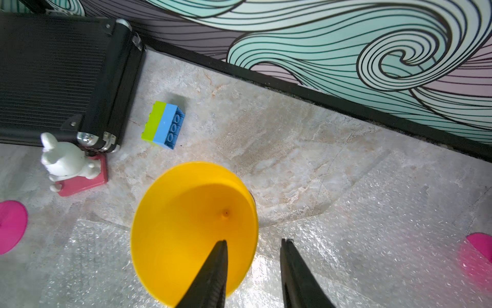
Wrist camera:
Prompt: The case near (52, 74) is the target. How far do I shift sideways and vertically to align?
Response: In the plane perpendicular to the gripper's axis, the tool must move to align with the case near (52, 74) by 29.9 centimetres to the left and 7.0 centimetres up.

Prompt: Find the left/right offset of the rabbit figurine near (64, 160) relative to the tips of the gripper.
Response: Lining my fingers up with the rabbit figurine near (64, 160) takes a sideways move of 23.6 centimetres to the left.

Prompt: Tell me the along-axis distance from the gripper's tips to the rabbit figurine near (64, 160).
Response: Along the gripper's pointing direction, the rabbit figurine near (64, 160) lies ahead of the fingertips by 12.5 centimetres.

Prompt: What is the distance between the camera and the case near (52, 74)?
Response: The estimated depth of the case near (52, 74) from the camera is 25.9 centimetres.

